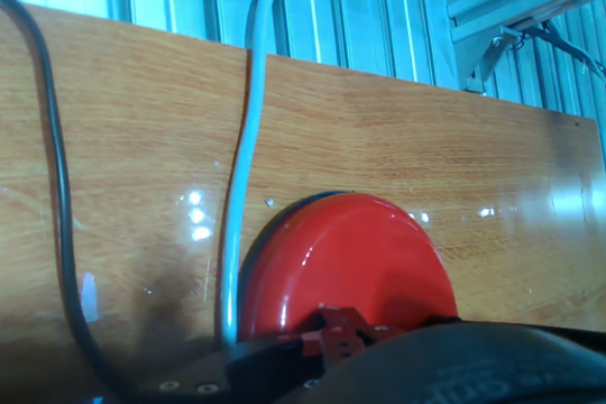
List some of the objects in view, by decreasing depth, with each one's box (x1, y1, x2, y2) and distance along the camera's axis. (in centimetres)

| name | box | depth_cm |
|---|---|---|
| black cable | [522, 20, 606, 81] | 48.3 |
| light blue cable | [221, 0, 273, 347] | 23.2 |

